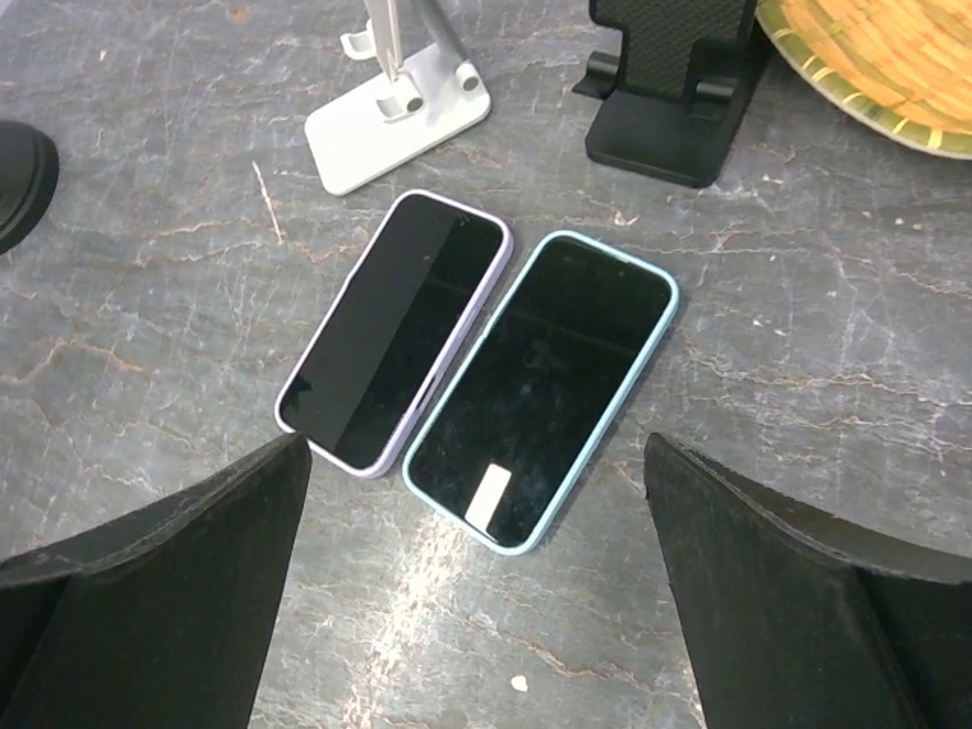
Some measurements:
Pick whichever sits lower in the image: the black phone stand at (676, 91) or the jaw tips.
In the image, the jaw tips appear lower than the black phone stand at (676, 91).
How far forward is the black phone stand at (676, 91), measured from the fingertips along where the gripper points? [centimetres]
In the pointing direction, the distance still to close between the jaws and the black phone stand at (676, 91) is 18.3 cm.
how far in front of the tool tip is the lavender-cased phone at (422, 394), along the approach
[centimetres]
The forward offset of the lavender-cased phone at (422, 394) from the gripper's fingertips along the tool axis is 9.8 cm.
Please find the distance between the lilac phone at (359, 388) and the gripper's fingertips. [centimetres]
Distance from the claw tips to the lilac phone at (359, 388) is estimated at 16.8 cm.
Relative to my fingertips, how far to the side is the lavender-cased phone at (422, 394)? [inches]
The left-right offset of the lavender-cased phone at (422, 394) with respect to the end effector is 1.1 in left.
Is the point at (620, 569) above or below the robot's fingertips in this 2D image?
The point at (620, 569) appears below the robot's fingertips in the 2D image.
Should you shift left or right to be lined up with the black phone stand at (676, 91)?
The side of the gripper that the black phone stand at (676, 91) is on is the right.
